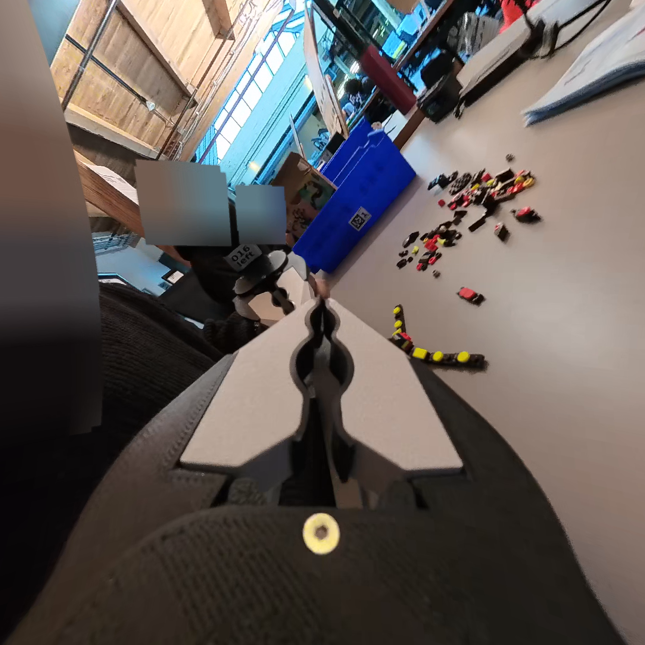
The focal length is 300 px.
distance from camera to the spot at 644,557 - 10.2 cm
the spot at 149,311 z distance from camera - 36.8 cm
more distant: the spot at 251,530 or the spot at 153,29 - the spot at 153,29
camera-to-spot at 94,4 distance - 300.2 cm
